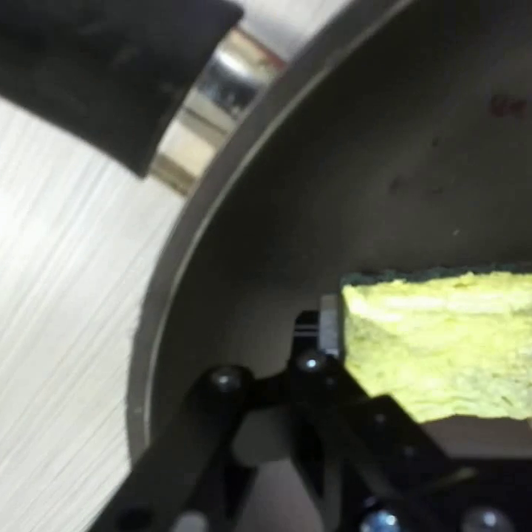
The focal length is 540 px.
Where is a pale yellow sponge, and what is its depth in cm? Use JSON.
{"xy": [444, 335], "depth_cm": 15.5}
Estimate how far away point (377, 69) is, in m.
0.137
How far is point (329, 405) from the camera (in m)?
0.106
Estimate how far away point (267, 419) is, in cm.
11.3
